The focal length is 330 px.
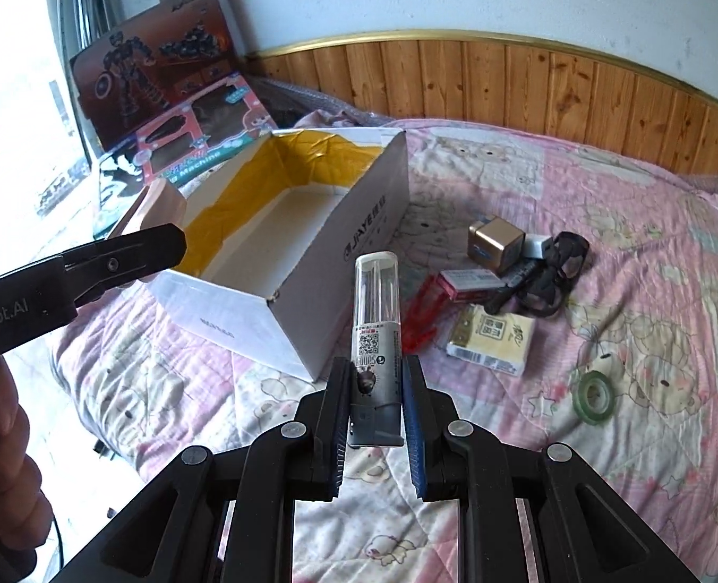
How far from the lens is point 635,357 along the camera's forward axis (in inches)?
9.82

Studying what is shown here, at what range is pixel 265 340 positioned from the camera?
274 mm

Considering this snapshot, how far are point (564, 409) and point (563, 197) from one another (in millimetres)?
357

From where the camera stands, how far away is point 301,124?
25.65 inches

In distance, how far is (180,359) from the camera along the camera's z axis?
13.73 inches

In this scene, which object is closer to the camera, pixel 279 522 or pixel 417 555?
pixel 279 522

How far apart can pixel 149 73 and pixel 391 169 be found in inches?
30.40

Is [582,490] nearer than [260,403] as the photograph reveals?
Yes

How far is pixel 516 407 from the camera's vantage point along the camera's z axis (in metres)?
0.255

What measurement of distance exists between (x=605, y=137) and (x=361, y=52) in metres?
0.578

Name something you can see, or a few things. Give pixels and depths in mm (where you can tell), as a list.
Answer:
- green tape roll (597, 397): 237 mm
- red-white small box (469, 281): 322 mm
- gold cube (496, 243): 333 mm
- red clip (424, 315): 334 mm
- yellow-white packet (490, 336): 281 mm
- clear plastic tube (376, 313)

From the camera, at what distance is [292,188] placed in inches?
21.60

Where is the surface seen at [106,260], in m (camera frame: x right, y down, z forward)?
(-0.091, -0.010, 0.092)

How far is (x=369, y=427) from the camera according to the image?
105 millimetres

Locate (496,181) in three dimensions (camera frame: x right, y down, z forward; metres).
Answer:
(0.229, -0.184, 0.491)

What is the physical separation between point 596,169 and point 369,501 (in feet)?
2.210

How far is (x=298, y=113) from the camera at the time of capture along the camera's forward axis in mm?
770

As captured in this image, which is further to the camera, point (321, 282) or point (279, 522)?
point (321, 282)
